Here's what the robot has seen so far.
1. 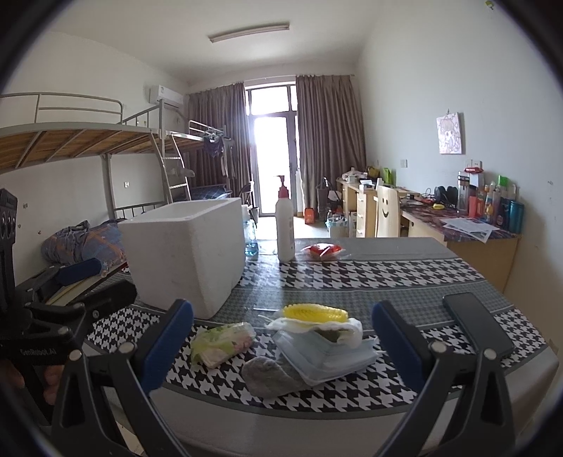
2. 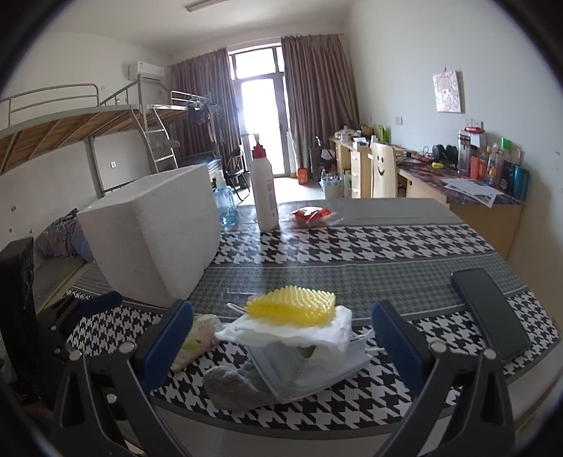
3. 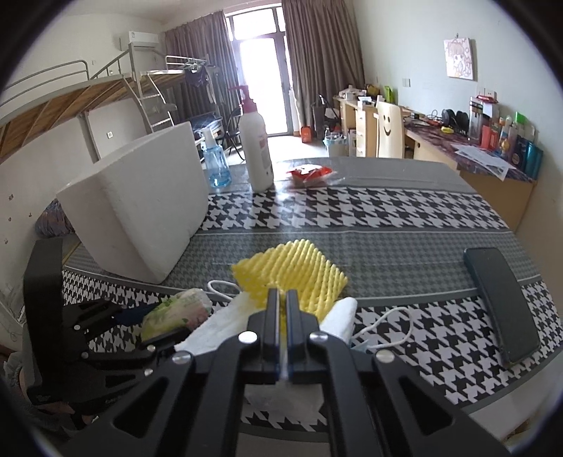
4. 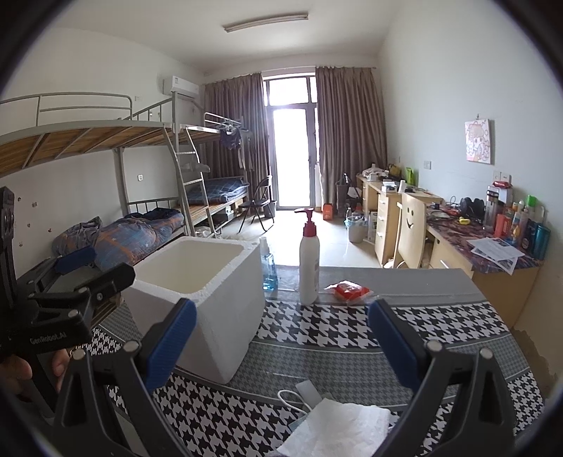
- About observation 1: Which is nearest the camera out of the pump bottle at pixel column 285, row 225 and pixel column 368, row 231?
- the pump bottle at pixel column 285, row 225
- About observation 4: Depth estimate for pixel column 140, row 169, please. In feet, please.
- approximately 8 ft
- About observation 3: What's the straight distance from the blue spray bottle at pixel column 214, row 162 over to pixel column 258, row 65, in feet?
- approximately 12 ft
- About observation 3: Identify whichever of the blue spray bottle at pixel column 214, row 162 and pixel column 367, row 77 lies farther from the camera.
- pixel column 367, row 77
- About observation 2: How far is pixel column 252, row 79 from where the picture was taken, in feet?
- approximately 10 ft
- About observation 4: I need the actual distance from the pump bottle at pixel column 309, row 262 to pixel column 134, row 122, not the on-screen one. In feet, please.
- approximately 6 ft
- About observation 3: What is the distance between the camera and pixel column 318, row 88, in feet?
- approximately 9 ft
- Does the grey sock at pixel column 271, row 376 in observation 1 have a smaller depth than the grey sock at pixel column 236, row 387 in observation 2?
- nope
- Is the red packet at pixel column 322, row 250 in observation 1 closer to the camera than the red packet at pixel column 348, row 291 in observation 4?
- nope
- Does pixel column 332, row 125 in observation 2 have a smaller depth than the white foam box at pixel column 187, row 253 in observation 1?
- nope
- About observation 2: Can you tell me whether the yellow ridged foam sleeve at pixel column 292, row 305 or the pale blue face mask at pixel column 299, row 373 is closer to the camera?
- the pale blue face mask
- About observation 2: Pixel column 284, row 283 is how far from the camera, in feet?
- approximately 1 ft
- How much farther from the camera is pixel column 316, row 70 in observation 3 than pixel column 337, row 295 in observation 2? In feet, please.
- 8 ft
